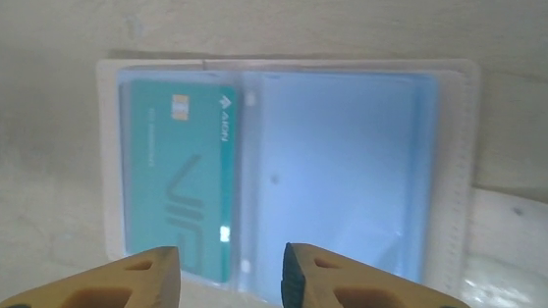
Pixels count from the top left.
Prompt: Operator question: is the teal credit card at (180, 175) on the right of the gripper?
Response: No.

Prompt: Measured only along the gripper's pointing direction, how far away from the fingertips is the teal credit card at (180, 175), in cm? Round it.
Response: 8

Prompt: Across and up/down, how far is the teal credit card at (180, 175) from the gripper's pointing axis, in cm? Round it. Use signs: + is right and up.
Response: (-3, -3)

